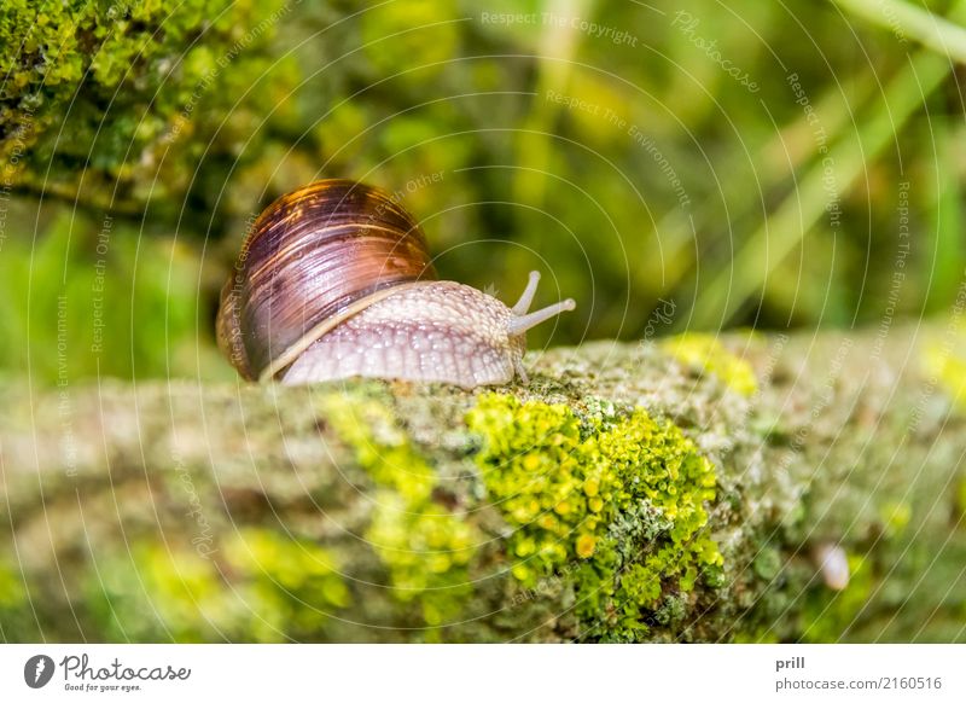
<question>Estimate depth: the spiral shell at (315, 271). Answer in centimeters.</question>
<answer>18.6</answer>
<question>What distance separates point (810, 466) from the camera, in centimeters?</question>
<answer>19.5</answer>
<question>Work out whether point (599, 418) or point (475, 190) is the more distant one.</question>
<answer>point (475, 190)</answer>
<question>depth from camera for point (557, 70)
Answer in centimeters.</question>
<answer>25.0</answer>
